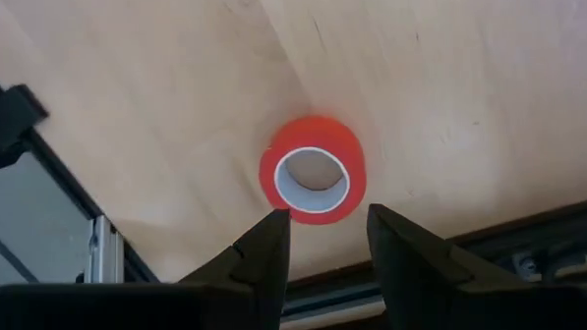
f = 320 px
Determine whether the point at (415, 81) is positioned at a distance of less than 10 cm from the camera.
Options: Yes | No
No
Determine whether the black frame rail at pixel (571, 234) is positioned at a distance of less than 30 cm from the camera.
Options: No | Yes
Yes
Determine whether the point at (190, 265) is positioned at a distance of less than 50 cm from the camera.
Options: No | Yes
Yes
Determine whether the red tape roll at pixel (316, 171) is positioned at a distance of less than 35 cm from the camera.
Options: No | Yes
Yes
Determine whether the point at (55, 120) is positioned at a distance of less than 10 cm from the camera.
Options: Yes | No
No
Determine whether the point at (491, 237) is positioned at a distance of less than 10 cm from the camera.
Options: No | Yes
No
